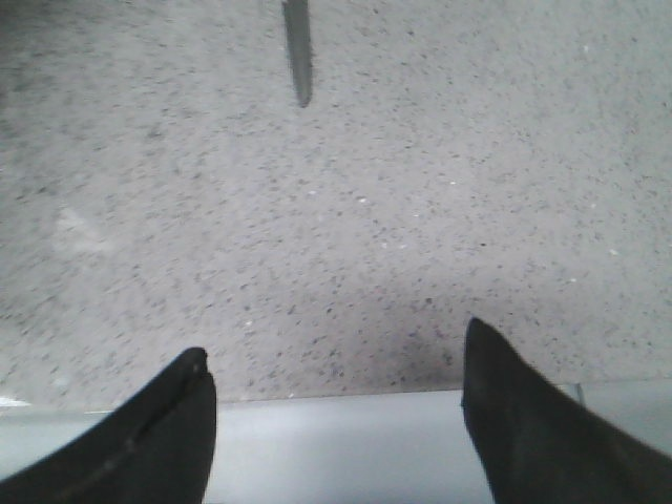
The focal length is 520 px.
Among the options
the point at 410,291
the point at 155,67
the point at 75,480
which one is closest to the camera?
the point at 75,480

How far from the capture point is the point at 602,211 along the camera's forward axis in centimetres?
29.8

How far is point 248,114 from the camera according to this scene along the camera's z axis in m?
0.301

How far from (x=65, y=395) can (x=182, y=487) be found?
18.3 cm

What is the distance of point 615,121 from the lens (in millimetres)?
319

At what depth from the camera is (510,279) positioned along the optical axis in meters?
0.280

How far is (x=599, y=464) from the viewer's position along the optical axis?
6.8 cm

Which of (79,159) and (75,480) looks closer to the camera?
(75,480)

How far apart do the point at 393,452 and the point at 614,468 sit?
0.200 m

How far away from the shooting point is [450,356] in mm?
265

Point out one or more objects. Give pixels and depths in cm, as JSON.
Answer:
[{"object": "dark scissors blade", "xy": [299, 54], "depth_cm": 31.4}, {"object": "worktop", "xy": [368, 232], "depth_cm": 28.3}]

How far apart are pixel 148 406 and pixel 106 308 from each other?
0.191 meters

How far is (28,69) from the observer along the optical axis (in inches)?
11.77

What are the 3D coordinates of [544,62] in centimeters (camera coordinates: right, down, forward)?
(13.4, -11.2, 33.0)

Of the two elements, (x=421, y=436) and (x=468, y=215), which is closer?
(x=421, y=436)

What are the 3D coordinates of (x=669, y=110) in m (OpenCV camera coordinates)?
(0.210, -0.081, 0.325)

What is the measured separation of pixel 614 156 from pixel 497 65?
0.295 feet

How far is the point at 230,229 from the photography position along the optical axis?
277mm
